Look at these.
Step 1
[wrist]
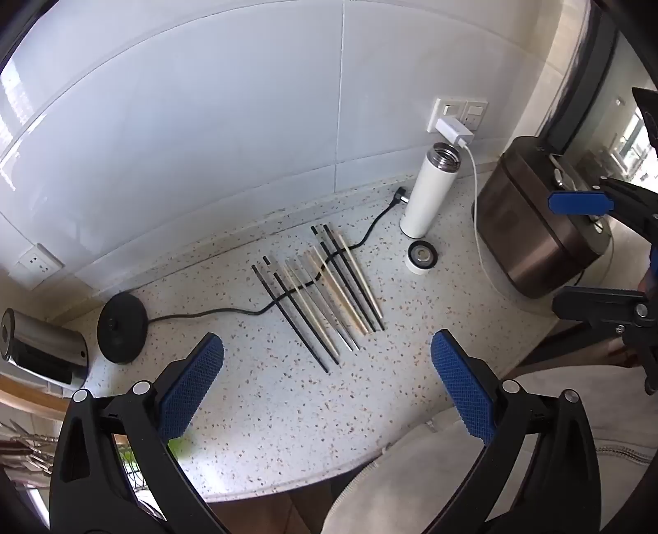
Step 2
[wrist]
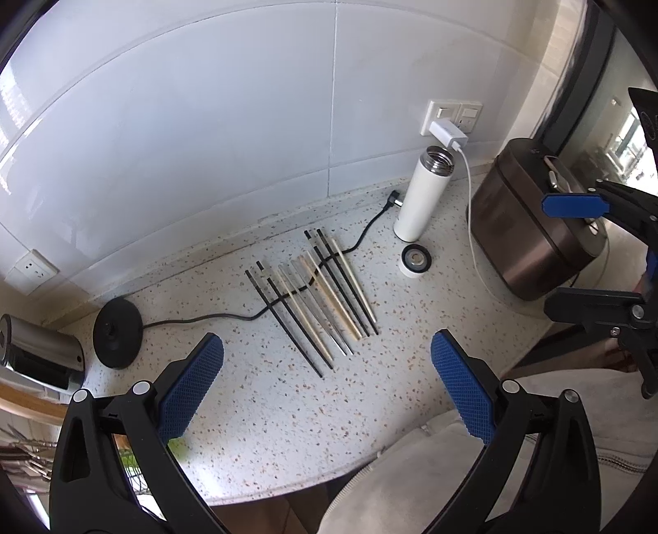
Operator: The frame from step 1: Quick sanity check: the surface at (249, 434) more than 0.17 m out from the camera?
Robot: yes
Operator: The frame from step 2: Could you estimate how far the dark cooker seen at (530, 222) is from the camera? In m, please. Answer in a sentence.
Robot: Measured from the camera, the dark cooker seen at (530, 222) is 0.337 m away.
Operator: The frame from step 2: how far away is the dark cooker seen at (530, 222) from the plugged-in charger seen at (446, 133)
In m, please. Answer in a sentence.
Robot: The distance separating the plugged-in charger seen at (446, 133) and the dark cooker seen at (530, 222) is roughly 0.226 m.
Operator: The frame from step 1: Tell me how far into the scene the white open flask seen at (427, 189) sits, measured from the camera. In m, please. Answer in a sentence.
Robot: The white open flask seen at (427, 189) has a depth from the camera of 0.397 m.
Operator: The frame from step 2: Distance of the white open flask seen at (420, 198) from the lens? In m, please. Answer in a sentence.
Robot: The range from the camera to the white open flask seen at (420, 198) is 0.410 m.
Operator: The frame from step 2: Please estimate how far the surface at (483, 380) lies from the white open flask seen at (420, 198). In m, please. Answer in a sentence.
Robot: Measured point to point, the surface at (483, 380) and the white open flask seen at (420, 198) are 0.393 m apart.
